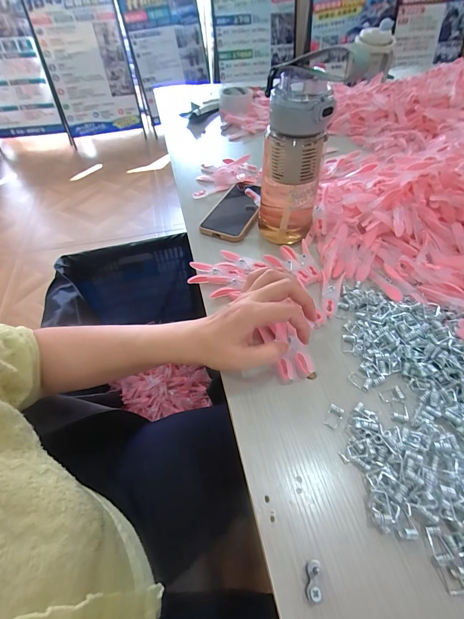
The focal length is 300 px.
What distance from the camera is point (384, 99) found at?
691mm

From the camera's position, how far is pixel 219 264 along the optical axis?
0.425 m

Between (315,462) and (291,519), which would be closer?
(291,519)

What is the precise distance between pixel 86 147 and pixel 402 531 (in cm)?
278.5

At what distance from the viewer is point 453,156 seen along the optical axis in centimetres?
43.3

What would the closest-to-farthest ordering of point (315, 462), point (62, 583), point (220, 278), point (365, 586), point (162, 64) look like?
point (62, 583)
point (365, 586)
point (315, 462)
point (220, 278)
point (162, 64)

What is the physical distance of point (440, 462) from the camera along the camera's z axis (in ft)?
0.878

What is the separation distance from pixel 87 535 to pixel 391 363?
32.3cm

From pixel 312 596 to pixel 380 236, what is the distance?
1.378 feet

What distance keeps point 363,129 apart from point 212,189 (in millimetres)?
403

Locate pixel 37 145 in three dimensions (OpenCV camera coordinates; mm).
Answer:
(-1383, -1162, 2118)

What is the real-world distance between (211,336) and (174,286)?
92.4 centimetres

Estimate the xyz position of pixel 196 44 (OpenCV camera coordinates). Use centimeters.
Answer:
(-25.3, -187.4, 211.1)

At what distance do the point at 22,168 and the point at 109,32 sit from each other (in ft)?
3.431

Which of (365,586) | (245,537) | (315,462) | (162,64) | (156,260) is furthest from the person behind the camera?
(162,64)

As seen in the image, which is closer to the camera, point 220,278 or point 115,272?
point 220,278

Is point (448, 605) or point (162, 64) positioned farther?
point (162, 64)

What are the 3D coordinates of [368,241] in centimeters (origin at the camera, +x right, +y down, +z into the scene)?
(19.6, -9.8, 42.8)

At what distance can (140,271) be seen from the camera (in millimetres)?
1109

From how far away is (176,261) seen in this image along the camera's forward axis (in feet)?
3.588

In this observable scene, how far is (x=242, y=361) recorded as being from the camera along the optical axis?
0.284 meters

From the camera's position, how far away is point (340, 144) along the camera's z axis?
65.3 centimetres

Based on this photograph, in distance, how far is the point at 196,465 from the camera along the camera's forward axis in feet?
1.578
